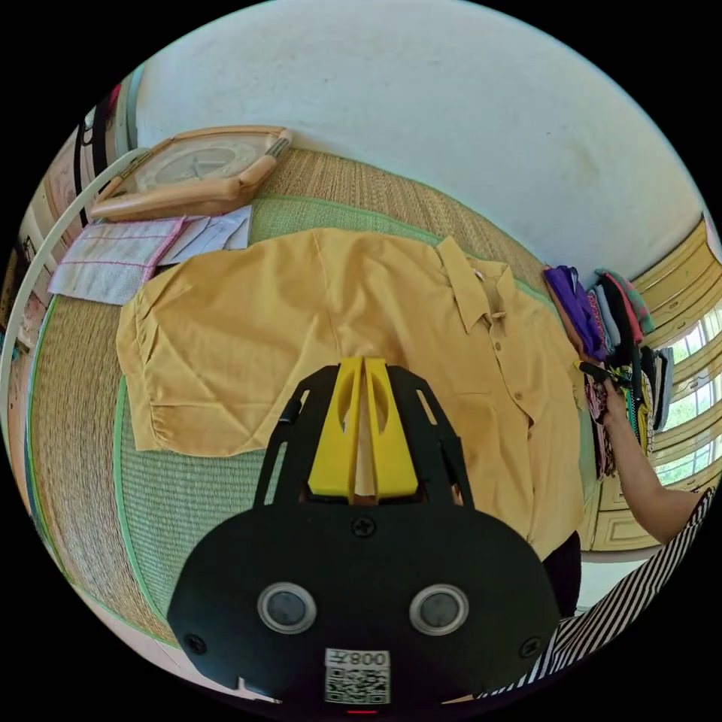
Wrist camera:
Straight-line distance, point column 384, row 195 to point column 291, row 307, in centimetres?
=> 37.7
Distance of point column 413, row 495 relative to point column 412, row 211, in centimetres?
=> 53.1
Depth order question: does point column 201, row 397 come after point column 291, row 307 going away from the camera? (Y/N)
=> N
